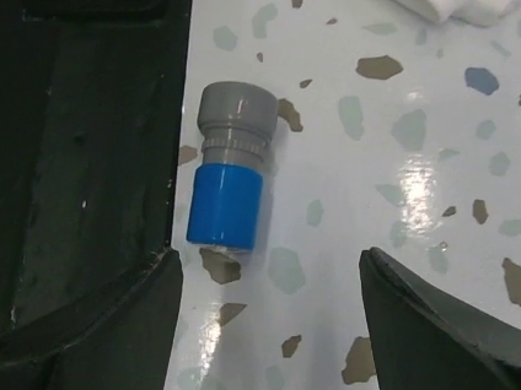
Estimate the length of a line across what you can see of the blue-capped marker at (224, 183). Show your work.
Actual span: about 6.5 cm
Opposite edges: (213, 246), (244, 83)
Span in the image = sqrt((244 - 213)^2 + (246 - 83)^2) = 166 px
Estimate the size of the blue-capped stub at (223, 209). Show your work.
Actual span: about 3.1 cm
Opposite edges: (219, 246), (230, 164)
Span in the image = sqrt((230 - 219)^2 + (246 - 164)^2) = 83 px
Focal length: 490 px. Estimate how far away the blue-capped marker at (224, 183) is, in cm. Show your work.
Distance from the camera = focal length * actual span / span in the image = 490 * 6.5 / 166 = 19.2 cm
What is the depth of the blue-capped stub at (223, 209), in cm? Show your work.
Distance from the camera = focal length * actual span / span in the image = 490 * 3.1 / 83 = 18.3 cm
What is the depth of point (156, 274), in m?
0.12
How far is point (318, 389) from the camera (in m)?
0.19
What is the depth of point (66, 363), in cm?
7.0
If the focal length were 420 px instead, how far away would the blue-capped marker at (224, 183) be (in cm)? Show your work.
Distance from the camera = focal length * actual span / span in the image = 420 * 6.5 / 166 = 16.4 cm
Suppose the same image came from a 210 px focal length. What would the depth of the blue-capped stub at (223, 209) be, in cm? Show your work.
Distance from the camera = focal length * actual span / span in the image = 210 * 3.1 / 83 = 7.8 cm
